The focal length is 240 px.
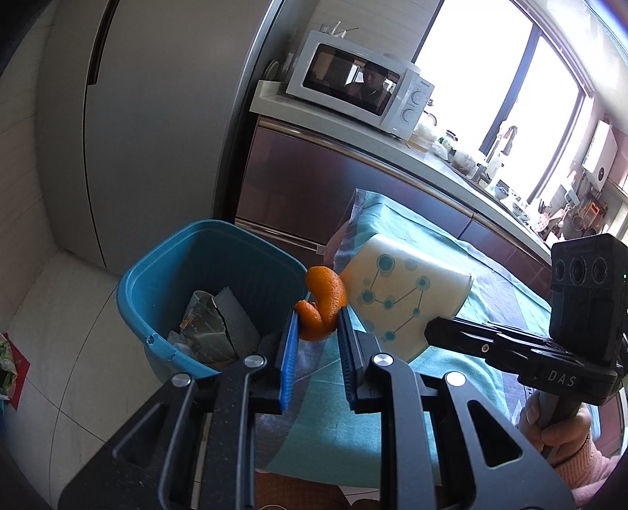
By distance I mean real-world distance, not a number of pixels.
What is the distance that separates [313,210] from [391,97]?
1.499ft

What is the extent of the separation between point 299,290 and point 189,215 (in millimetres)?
473

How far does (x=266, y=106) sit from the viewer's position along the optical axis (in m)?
0.510

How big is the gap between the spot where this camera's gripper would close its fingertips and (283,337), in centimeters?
3.7

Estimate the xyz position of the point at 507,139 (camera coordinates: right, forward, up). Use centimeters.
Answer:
(89.1, 77.0, 53.5)

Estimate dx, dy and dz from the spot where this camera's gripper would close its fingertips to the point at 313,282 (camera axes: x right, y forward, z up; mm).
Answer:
(-2, 12, 18)

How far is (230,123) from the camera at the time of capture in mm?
468

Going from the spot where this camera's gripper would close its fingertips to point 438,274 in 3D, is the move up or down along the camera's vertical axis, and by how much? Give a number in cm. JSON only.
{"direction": "up", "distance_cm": 2.1}

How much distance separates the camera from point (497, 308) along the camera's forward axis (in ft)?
1.114

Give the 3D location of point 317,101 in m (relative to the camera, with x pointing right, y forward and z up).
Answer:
(0.002, 0.671, 0.492)

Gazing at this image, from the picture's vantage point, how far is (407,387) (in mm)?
63

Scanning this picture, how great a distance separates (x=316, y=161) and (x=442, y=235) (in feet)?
1.208

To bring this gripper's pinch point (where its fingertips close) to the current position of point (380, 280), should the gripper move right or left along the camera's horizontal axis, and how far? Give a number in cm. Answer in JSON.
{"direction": "right", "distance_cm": 4.3}

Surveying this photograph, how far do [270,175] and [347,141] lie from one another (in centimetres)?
22.9

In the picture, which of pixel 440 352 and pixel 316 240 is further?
pixel 316 240

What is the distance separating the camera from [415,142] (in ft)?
2.786

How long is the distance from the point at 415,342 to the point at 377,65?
79.8 cm

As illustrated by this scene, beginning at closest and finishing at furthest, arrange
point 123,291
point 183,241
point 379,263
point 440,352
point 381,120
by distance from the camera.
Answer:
point 379,263 < point 123,291 < point 440,352 < point 183,241 < point 381,120

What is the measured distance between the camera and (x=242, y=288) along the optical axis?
0.360 m

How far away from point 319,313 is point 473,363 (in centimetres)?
23.2

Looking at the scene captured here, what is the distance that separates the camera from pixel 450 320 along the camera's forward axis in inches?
5.26

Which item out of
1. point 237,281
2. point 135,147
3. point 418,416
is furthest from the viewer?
point 135,147

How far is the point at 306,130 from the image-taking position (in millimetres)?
557

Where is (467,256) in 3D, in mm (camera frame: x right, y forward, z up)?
(311, 433, -6)

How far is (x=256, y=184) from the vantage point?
2.142ft

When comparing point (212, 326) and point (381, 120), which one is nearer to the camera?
point (212, 326)

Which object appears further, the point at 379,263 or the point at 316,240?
the point at 316,240
